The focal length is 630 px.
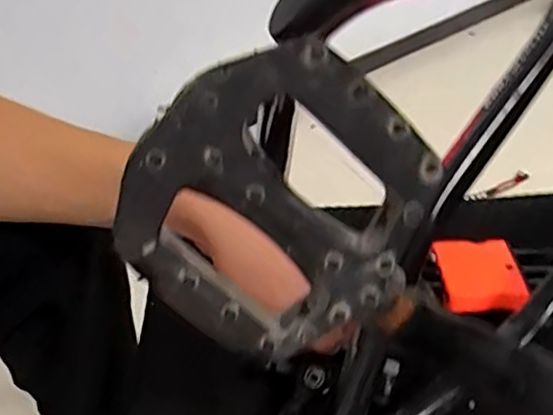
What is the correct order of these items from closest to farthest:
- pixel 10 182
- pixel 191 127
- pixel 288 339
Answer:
1. pixel 191 127
2. pixel 288 339
3. pixel 10 182

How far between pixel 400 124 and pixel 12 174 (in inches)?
10.12

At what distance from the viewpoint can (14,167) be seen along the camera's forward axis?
14.38 inches

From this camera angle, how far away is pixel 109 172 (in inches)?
14.12

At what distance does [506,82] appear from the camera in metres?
0.307

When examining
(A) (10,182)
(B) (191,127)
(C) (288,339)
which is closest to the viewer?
(B) (191,127)

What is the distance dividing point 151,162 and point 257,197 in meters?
0.033

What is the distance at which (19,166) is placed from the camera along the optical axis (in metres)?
0.365

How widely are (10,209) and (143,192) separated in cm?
21.5

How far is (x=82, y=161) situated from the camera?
0.363 meters

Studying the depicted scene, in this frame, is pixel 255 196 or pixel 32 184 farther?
pixel 32 184

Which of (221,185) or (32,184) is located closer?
(221,185)

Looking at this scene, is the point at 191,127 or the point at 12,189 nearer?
the point at 191,127

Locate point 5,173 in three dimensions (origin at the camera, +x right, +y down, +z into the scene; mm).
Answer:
(-155, -20, 363)

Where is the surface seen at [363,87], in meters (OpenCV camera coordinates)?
(0.025, -0.035, 0.185)

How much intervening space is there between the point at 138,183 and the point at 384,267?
0.080 metres

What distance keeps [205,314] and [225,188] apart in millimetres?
41

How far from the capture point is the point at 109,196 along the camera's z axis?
357 millimetres

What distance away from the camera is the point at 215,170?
18.5 centimetres

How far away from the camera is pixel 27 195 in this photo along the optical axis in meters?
0.363

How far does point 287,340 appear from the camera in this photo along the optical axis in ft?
0.661

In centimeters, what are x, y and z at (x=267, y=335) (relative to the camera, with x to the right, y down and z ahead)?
(-0.3, 4.0, 20.0)
